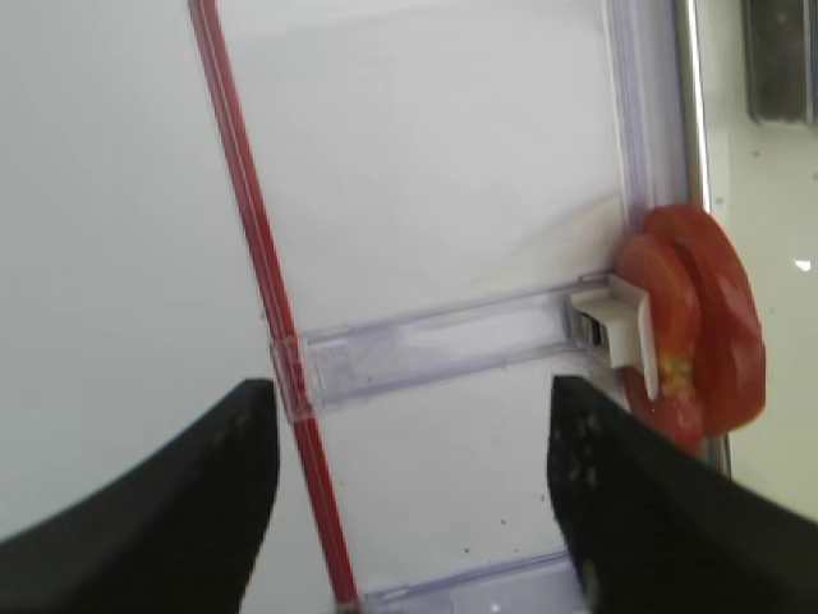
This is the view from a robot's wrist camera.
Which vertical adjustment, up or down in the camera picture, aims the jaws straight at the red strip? down
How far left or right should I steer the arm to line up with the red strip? 0.040 metres left
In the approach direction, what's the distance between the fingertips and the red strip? 0.133 metres
